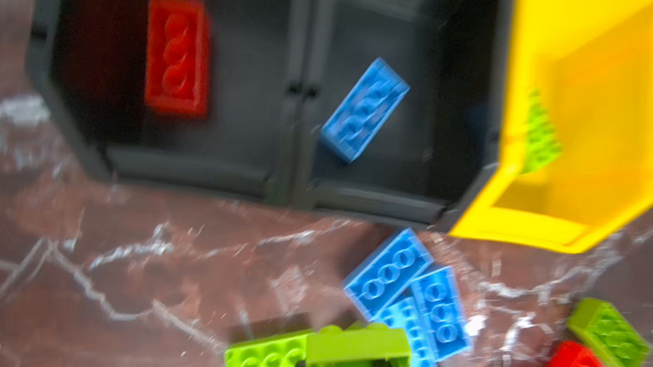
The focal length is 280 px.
The translation of the lime green brick seen at [598, 324] that puts it where the yellow plastic bin seen at [595, 26] is, in camera coordinates, is 3.4 centimeters to the left, 23.0 centimeters up and 3.5 centimeters back.
Moving the red lego seen at [177, 55] over to the lime green brick seen at [598, 324] requires a horizontal shift in the frame to the right.
The way the lime green brick seen at [598, 324] must go, vertically in the frame, to land at the red lego seen at [177, 55] is up.
